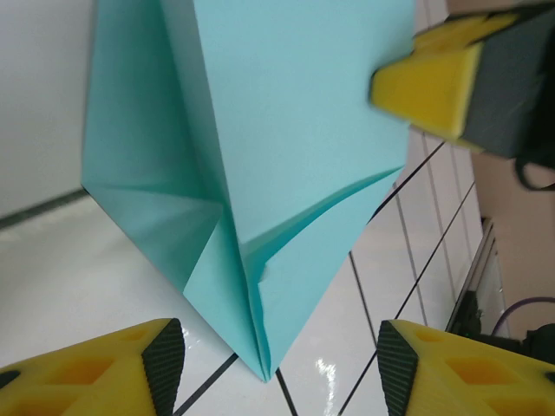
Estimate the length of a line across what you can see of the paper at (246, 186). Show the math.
True span ≈ 13.2 cm
Edges: (82, 179), (386, 192)
Span in the image = √((386 - 82)² + (192 - 179)²) = 304 px
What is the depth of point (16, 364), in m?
0.07
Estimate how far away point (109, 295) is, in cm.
12.8
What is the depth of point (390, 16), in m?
0.14
